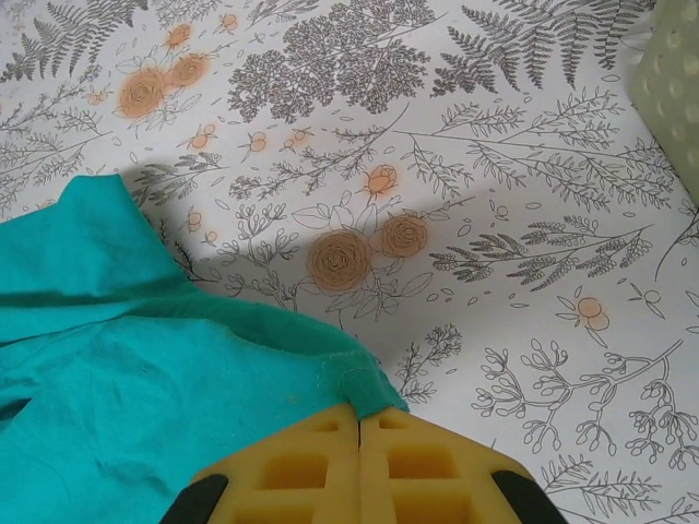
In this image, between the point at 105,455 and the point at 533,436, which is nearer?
the point at 533,436

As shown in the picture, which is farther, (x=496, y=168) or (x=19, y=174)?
(x=19, y=174)

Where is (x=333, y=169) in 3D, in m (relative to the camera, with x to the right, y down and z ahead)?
(-0.012, -0.059, 0.272)

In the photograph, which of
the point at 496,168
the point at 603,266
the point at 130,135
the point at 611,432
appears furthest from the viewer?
the point at 130,135

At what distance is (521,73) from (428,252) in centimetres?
12.6

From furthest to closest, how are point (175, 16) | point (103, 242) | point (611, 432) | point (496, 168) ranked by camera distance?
point (175, 16) > point (103, 242) > point (496, 168) > point (611, 432)

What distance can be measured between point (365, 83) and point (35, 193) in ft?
0.89

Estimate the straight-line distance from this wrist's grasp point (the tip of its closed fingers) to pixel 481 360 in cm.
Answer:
14.4

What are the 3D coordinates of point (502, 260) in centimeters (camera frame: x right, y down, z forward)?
(8.2, -0.1, 23.1)

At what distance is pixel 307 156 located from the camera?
0.28m

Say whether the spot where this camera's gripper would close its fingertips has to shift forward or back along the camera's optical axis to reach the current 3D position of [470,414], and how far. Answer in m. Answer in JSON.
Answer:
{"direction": "forward", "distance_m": 0.121}

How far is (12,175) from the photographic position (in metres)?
0.34

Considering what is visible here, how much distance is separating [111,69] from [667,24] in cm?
37.9

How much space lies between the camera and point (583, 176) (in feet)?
0.76

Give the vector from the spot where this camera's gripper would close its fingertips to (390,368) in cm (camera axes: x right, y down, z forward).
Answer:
(1.9, 2.2, 13.8)

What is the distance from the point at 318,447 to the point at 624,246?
0.21 m

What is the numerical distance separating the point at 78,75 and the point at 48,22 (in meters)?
0.08

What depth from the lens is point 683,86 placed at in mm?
190

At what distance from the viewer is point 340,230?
0.26 m

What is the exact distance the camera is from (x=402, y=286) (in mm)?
241

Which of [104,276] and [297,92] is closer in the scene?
[104,276]

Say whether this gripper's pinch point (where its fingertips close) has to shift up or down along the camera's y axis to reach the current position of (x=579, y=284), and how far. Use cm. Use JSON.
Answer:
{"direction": "up", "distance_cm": 2.4}

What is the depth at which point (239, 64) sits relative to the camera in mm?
316

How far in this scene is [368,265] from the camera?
249mm

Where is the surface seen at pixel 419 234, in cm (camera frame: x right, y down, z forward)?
(3.9, -1.6, 24.7)

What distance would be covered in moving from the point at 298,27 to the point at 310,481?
320 mm

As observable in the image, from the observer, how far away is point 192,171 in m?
0.30
